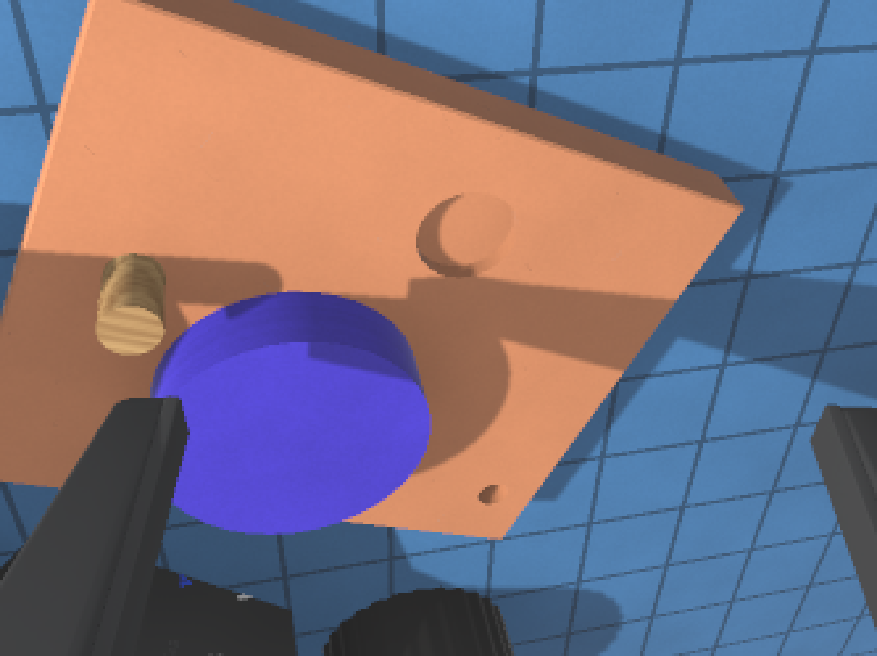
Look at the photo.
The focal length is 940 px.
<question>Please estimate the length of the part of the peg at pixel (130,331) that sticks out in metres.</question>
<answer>0.013 metres</answer>
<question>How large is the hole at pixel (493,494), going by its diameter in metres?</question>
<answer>0.007 metres</answer>
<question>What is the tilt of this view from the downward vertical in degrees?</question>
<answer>43 degrees</answer>
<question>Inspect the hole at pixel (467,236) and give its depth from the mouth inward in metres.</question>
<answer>0.003 metres</answer>
